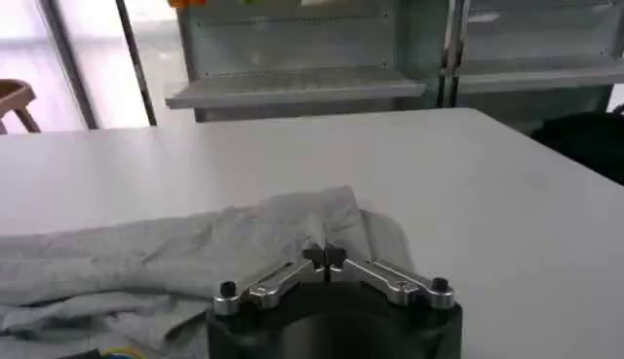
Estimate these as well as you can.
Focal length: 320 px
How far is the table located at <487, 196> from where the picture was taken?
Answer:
0.331 m
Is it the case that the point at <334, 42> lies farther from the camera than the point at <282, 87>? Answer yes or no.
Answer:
yes
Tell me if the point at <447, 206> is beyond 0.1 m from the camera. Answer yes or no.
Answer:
yes
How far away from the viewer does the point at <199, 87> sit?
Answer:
1.242 m
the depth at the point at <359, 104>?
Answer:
1.467 m
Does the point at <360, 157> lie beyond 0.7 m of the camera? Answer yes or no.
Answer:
no
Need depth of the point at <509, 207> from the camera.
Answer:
0.310 m
